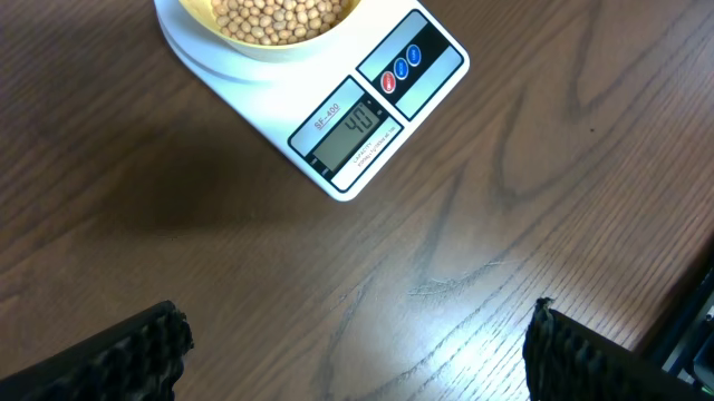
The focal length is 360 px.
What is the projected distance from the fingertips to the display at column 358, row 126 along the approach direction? Approx. 18.9 cm.
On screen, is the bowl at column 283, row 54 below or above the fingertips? Above.
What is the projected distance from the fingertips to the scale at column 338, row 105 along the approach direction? Approx. 19.3 cm.
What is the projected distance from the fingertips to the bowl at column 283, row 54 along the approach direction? Approx. 16.7 cm.
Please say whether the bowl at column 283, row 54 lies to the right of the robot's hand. no
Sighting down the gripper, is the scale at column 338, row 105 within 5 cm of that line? yes
